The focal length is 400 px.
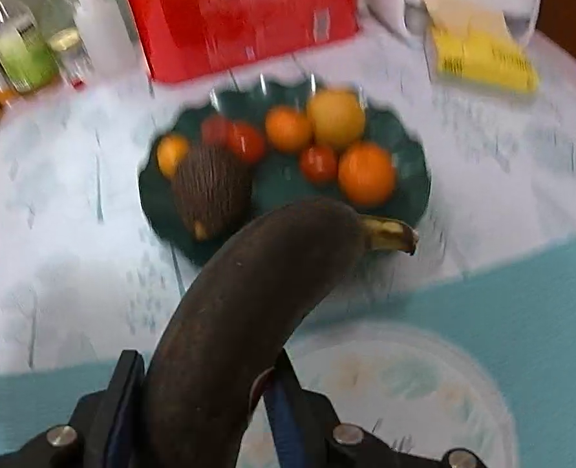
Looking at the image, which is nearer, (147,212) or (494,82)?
(147,212)

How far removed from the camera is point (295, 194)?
31.9 cm

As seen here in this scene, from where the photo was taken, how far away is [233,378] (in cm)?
9.7

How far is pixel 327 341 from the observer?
252mm

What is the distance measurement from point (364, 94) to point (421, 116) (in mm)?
68

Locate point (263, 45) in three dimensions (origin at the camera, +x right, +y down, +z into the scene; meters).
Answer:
(-0.021, -0.228, 0.440)

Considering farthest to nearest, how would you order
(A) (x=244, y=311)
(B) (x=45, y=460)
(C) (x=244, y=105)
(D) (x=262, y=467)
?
(C) (x=244, y=105) → (D) (x=262, y=467) → (A) (x=244, y=311) → (B) (x=45, y=460)

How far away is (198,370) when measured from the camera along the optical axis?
3.71 inches

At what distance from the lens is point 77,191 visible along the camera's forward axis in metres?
0.34

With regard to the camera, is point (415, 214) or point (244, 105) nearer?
point (415, 214)

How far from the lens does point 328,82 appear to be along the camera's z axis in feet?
1.42

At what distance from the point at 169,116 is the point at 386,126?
0.23 meters

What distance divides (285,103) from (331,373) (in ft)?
0.86

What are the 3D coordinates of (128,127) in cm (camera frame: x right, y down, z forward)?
(-17.1, -12.1, 39.8)

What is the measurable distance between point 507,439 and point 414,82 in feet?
1.25

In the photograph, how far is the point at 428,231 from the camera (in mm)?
303

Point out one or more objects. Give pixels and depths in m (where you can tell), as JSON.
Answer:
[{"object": "dark avocado", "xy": [211, 190], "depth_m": 0.265}, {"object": "blackened banana", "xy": [234, 329], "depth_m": 0.100}, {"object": "round printed emblem", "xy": [389, 433]}, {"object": "dark green plate", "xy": [412, 193], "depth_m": 0.303}]

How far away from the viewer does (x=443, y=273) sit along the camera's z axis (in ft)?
0.92
